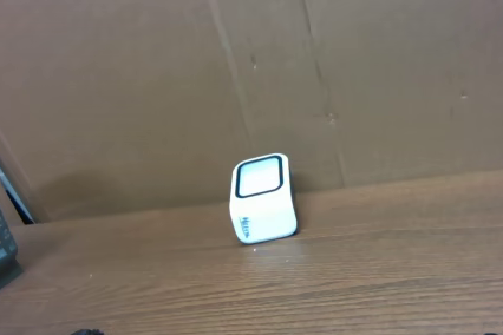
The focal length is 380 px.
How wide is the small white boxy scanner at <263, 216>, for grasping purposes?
8.7 cm.
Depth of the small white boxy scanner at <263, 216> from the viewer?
53.4 cm.
